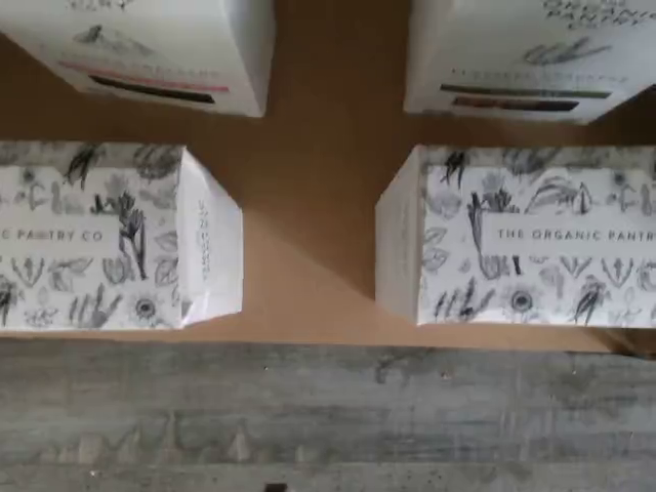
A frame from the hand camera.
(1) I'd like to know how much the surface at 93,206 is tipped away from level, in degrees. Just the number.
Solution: 2
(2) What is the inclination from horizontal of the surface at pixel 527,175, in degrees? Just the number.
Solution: 5
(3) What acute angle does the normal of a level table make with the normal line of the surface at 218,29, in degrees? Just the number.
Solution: 85
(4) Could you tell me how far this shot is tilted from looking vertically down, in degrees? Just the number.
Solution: 2
